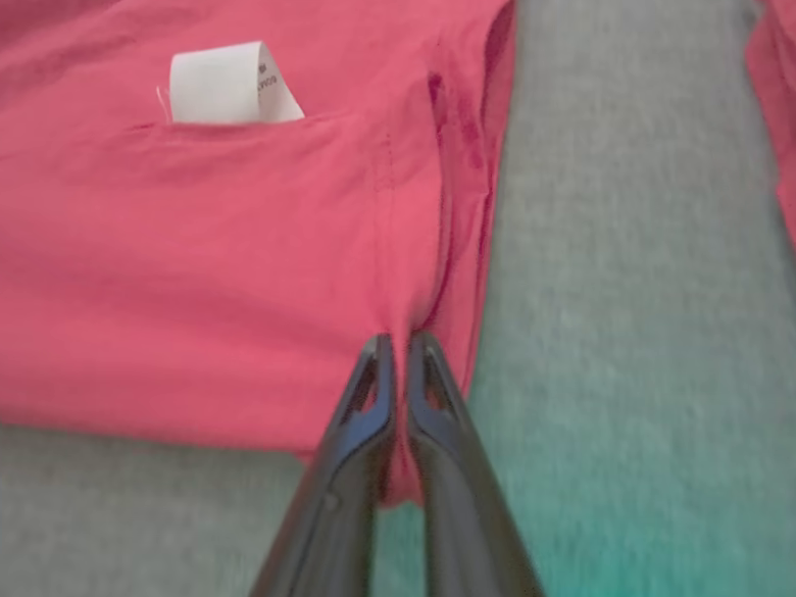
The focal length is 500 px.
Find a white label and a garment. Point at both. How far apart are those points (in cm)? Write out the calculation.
White label: pixel (228, 88), depth ≈ 13.9 cm
Garment: pixel (47, 259), depth ≈ 13.6 cm
Gap in the image plane ≈ 6.8 cm
Depth gap = 13.9 - 13.6 = 0.3 cm
Distance = √(gap in the image plane² + depth gap²) = √(6.8² + 0.3²) = 6.8 cm
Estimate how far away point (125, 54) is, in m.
0.187
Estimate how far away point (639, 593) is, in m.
0.092
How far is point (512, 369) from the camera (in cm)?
11.3
